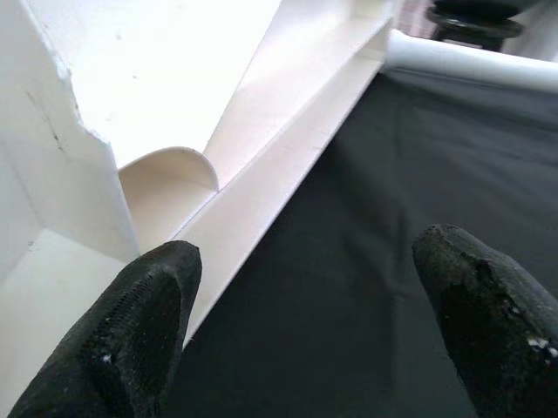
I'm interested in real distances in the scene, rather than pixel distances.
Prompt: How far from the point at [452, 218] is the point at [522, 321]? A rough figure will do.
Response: 0.25 m

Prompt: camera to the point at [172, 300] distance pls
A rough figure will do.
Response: 0.08 m

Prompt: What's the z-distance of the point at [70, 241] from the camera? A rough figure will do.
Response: 0.13 m

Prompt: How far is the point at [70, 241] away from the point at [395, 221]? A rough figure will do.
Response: 0.22 m

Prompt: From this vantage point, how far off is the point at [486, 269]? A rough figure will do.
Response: 0.07 m

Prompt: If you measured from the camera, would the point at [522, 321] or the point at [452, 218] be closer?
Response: the point at [522, 321]

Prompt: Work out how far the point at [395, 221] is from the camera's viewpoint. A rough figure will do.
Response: 0.27 m

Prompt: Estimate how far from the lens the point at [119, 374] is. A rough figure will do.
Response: 0.06 m

